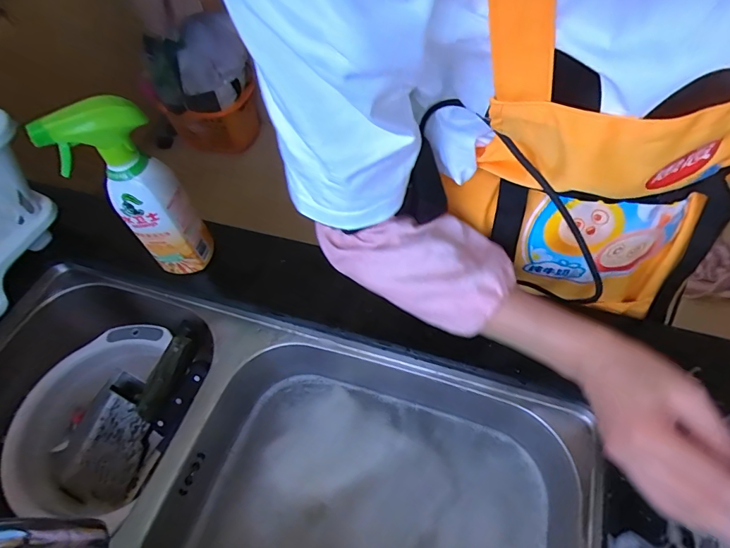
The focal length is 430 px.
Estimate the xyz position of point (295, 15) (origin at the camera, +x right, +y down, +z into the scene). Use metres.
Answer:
(-0.031, -0.113, 0.188)

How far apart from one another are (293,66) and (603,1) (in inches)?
5.63

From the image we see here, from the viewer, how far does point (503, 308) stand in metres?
0.343

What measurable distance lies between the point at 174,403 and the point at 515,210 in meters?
0.457

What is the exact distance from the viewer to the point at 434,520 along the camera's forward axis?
492 millimetres

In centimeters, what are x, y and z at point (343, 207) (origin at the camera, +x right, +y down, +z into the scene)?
(-1.5, -4.6, 29.6)

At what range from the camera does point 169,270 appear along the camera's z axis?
0.545 m

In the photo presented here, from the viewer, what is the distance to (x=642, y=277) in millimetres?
452

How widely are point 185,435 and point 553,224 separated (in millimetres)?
431

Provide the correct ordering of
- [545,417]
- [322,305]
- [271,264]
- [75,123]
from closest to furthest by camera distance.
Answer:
[75,123], [545,417], [322,305], [271,264]

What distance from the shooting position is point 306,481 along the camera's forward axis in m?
0.526

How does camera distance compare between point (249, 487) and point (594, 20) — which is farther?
point (249, 487)

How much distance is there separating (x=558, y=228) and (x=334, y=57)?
263 mm

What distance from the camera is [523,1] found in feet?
0.600

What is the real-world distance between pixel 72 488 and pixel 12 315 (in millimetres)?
246

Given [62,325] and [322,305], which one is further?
[62,325]

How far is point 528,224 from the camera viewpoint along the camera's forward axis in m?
0.379

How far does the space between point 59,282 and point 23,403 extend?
0.164 m

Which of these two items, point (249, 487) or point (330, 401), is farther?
point (330, 401)

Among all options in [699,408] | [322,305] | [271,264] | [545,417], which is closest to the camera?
[699,408]

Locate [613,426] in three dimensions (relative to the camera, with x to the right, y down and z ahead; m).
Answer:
(0.169, 0.104, 0.290)

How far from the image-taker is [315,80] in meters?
0.230

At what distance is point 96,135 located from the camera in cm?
38.9
